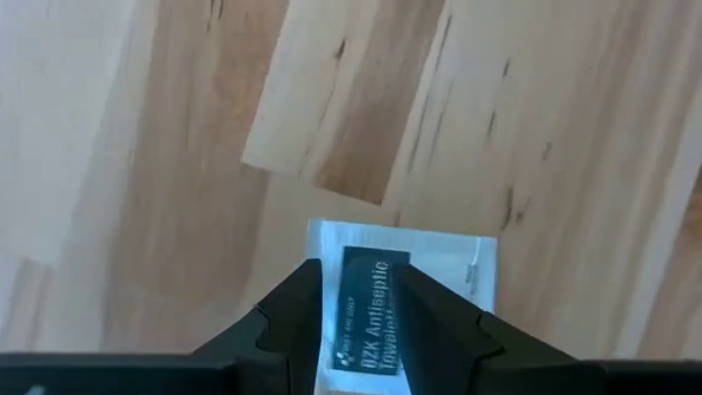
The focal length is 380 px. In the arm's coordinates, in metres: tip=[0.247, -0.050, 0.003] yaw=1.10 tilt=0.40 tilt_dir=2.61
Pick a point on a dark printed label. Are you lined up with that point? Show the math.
Dark printed label: at (365, 309)
Spot straight below the gripper: (361, 281)
Gap right in the picture ≈ 0.002 m
Gap up in the picture ≈ -0.008 m
Picture right, in the arm's axes = (cos(yaw), sin(yaw)) = (cos(1.10), sin(1.10)) = (0.454, 0.891)
Picture up, in the arm's axes = (-sin(yaw), cos(yaw)) = (-0.891, 0.454)
Move = gap right * picture right + gap up * picture up = 0.002 * (0.454, 0.891) + (-0.008) * (-0.891, 0.454) = (0.008, -0.002) m
Goal = tip + move = (0.247, -0.050) + (0.008, -0.002) = (0.255, -0.052) m
Length of the move = sqrt(0.008^2 + (-0.002)^2) = 0.008 m
Lined up (within 0.02 m)? 0.008 < 0.02, so yes
